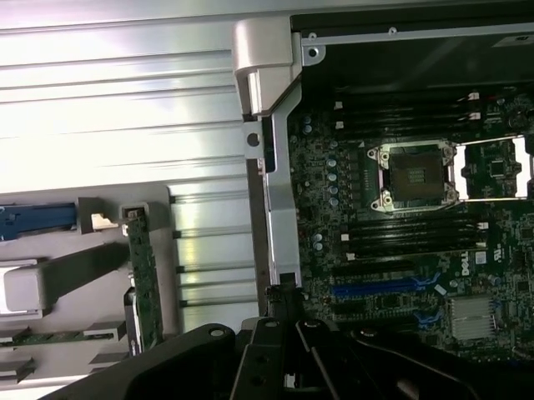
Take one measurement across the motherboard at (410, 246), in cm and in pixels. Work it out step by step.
Real size ≈ 26.3 cm
Endpoints: (410, 92), (410, 333)
Apparent size = 333 - 92 = 241 px
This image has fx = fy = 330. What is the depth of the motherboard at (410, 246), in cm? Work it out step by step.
Distance from the camera = focal length * real size / apparent size = 330 * 26.3 / 241 = 36.0 cm
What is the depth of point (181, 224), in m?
0.371
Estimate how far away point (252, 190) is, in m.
0.354
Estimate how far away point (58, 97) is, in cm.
36.6
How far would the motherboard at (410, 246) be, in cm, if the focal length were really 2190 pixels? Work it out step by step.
Distance from the camera = focal length * real size / apparent size = 2190 * 26.3 / 241 = 239.0 cm
